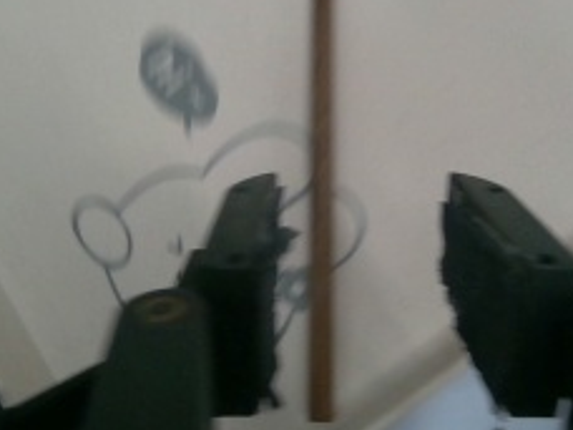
### Compute the depth of pixel <240, 292> in camera coordinates. (Unit: centimeters)
7.8 cm.

### Determine whether pixel <383, 325> is located at a distance greater than 7.5 cm from the camera. Write 1 for yes and 0 for no.
1

### Let me check the distance from pixel <383, 325> to pixel <534, 328>. (Unit: centimeters)
8.6 cm.

### Could you estimate how far pixel <292, 13> is from the camera in centimeters?
17.1 cm.

